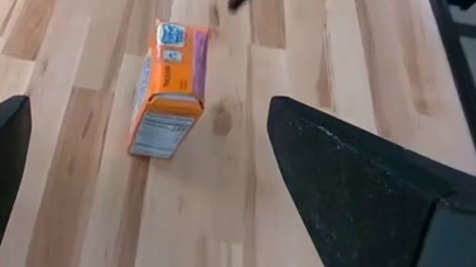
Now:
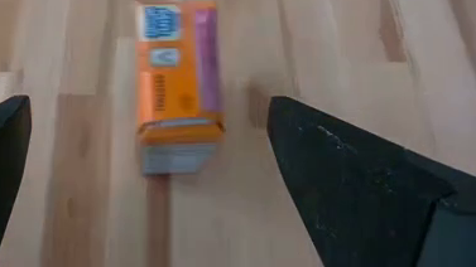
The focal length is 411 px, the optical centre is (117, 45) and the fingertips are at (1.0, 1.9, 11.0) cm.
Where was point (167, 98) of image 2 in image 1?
[171, 80]
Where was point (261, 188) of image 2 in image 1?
[216, 179]
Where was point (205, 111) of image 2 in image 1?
[194, 93]
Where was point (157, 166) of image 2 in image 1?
[144, 142]
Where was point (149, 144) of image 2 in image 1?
[151, 110]
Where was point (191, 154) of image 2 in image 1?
[175, 130]
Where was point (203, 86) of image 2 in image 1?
[195, 78]
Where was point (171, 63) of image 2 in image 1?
[175, 60]
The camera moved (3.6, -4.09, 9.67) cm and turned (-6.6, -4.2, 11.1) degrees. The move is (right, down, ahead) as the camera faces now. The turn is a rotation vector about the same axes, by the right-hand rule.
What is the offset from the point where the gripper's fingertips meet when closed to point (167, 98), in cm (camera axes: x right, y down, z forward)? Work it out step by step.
In image 1: (171, 80)
Lens distortion: small
Corrected for the turn = (171, 80) rotated by (6.6, 4.2, -11.1) degrees = (203, 19)
Shift in y = 19 - 98 = -79 px
Pixels from centre = 19 - 45 = -26 px
Depth = (focal length × move down - pixels from centre × move ahead) / shift = (411 × (-4.09) - (-26) × 9.67) / (-79) = (-1680.99 - (-251.42)) / (-79) = -1429.57 / (-79) = 18.1 cm
Right of the camera = (x - centre x) × depth / focal length = (167 - 117) × 18.1 / 411 = 2.2 cm
Down from the camera = (y - centre y) × depth / focal length = (98 - 45) × 18.1 / 411 = 2.3 cm
Offset = (right, down, depth) - fingertips = (2.2, 2.3, 18.1) - (1.0, 1.9, 11.0) = (1.2, 0.4, 7.1) cm
Would closing now pinch that exact spot? no
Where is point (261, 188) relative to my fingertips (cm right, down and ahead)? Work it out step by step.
In image 1: (216, 179)
Lens distortion: small
Corrected for the turn = (216, 179) rotated by (6.6, 4.2, -11.1) degrees = (265, 107)
Shift in y = 107 - 188 = -81 px
Pixels from centre = 107 - 45 = 62 px
Depth = (focal length × move down - pixels from centre × move ahead) / shift = (411 × (-4.09) - 62 × 9.67) / (-81) = (-1680.99 - 599.54) / (-81) = -2280.53 / (-81) = 28.2 cm
Right of the camera ≈ 10.0 cm
Down from the camera ≈ 9.9 cm
Offset = (right, down, depth) - fingertips = (10.0, 9.9, 28.2) - (1.0, 1.9, 11.0) = (9.0, 8.0, 17.2) cm
Would closing now pinch that exact spot? no
